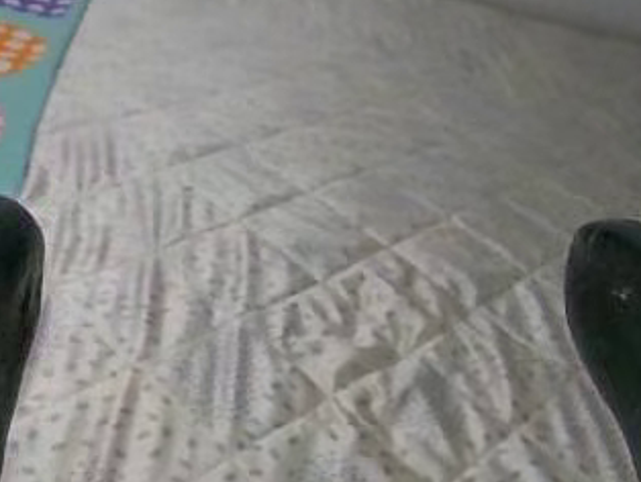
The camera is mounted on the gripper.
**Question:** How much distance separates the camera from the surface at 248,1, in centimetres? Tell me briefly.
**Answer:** From the lens, the surface at 248,1 is about 112.2 centimetres away.

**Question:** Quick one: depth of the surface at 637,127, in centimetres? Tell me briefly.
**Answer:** Along the camera's viewing axis, the surface at 637,127 is 113.1 centimetres out.

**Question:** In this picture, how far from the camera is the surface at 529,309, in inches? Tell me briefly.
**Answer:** The surface at 529,309 is at a depth of 28.4 inches.

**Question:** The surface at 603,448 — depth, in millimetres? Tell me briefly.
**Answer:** The surface at 603,448 has a depth from the camera of 607 millimetres.

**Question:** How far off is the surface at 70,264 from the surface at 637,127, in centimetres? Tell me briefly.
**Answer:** distance from the surface at 637,127 to the surface at 70,264 is roughly 81.6 centimetres

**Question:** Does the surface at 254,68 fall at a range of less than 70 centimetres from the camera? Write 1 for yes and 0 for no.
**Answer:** 0

